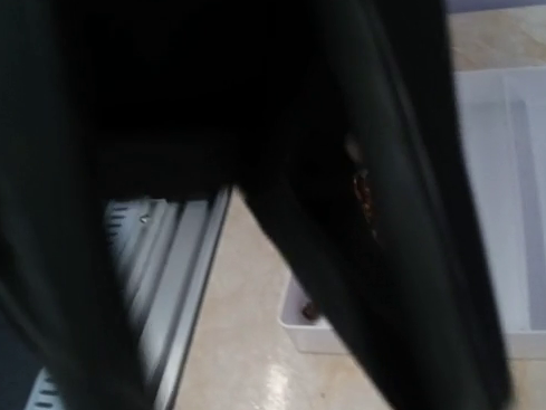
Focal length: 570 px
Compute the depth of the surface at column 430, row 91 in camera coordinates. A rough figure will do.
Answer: 0.08m, roughly.
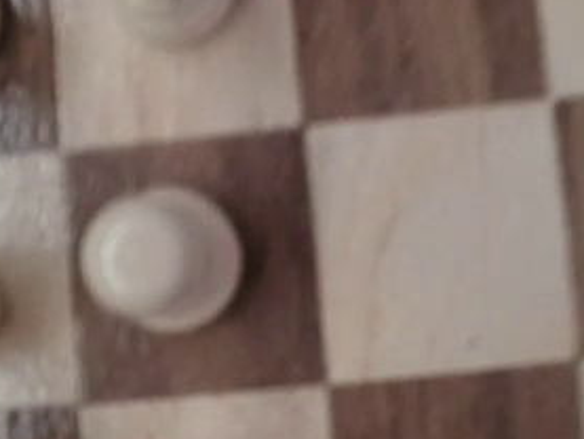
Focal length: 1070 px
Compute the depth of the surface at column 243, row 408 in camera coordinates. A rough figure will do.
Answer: 0.13m, roughly.
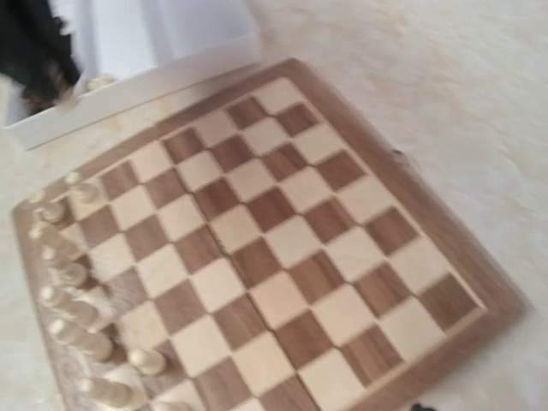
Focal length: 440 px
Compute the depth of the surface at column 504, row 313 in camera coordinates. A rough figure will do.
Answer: 0.25m, roughly.
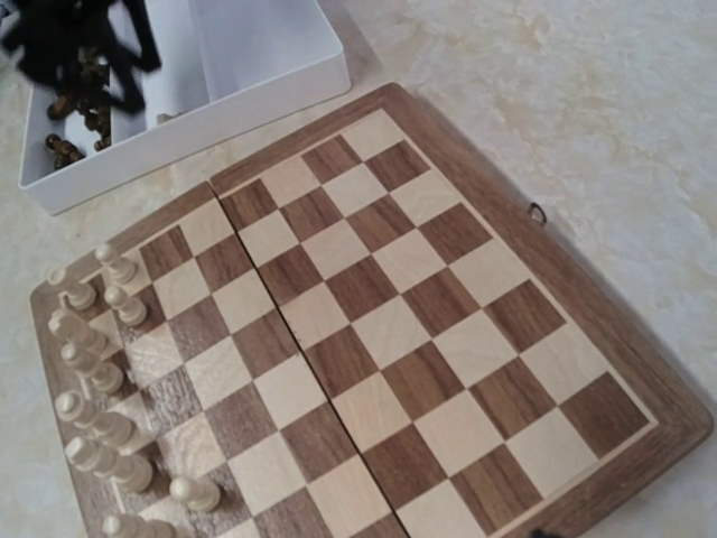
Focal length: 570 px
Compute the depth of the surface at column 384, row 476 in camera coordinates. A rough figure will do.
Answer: 0.25m, roughly.
